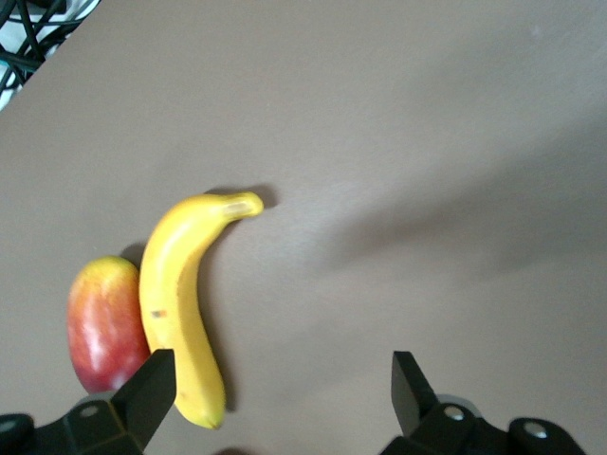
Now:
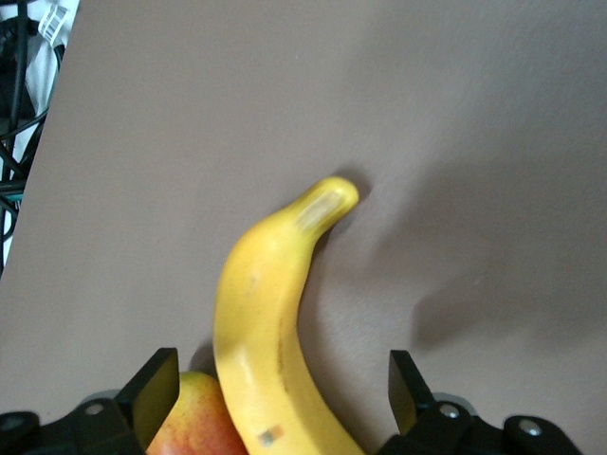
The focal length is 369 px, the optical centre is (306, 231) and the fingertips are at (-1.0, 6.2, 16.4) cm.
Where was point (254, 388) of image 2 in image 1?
[159, 286]
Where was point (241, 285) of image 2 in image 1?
[174, 228]
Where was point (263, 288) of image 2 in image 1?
[187, 235]
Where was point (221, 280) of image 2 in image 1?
[161, 221]
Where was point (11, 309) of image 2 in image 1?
out of view
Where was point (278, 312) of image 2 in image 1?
[190, 251]
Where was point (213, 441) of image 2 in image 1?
[123, 304]
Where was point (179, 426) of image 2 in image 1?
[105, 287]
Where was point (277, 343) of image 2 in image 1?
[183, 268]
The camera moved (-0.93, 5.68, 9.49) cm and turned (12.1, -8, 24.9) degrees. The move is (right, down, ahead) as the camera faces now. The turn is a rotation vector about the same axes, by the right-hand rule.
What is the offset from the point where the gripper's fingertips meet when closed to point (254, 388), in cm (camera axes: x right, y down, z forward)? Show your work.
In image 1: (159, 286)
Lens distortion: small
With the camera's turn undone = (159, 286) rotated by (-12.1, 8, -24.9) degrees = (261, 412)
Disparity in y = 412 - 388 = 24 px
Pixels from centre = 412 - 231 = 181 px
Depth = (focal length * move down - pixels from centre * move ahead) / disparity = (369 * 5.68 - 181 * 9.49) / 24 = (2095.92 - 1717.69) / 24 = 378.23 / 24 = 15.8 cm
Right of the camera = (x - centre x) * depth / focal length = (254 - 306) * 15.8 / 369 = -2.2 cm
Down from the camera = (y - centre y) * depth / focal length = (388 - 231) * 15.8 / 369 = 6.7 cm
From the fingertips = (right, down, depth) - fingertips = (-2.2, 6.7, 15.8) - (-1.0, 6.2, 16.4) = (-1.2, 0.5, -0.6) cm
Between the fingers? yes
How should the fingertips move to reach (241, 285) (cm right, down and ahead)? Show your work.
In image 1: (174, 228)
Lens distortion: small
With the camera's turn undone = (174, 228) rotated by (-12.1, 8, -24.9) degrees = (252, 349)
Disparity in y = 349 - 285 = 64 px
Pixels from centre = 349 - 231 = 118 px
Depth = (focal length * move down - pixels from centre * move ahead) / disparity = (369 * 5.68 - 118 * 9.49) / 64 = (2095.92 - 1119.82) / 64 = 976.1 / 64 = 15.3 cm
Right of the camera = (x - centre x) * depth / focal length = (241 - 306) * 15.3 / 369 = -2.7 cm
Down from the camera = (y - centre y) * depth / focal length = (285 - 231) * 15.3 / 369 = 2.2 cm
From the fingertips = (right, down, depth) - fingertips = (-2.7, 2.2, 15.3) - (-1.0, 6.2, 16.4) = (-1.7, -4.0, -1.1) cm
Between the fingers? no
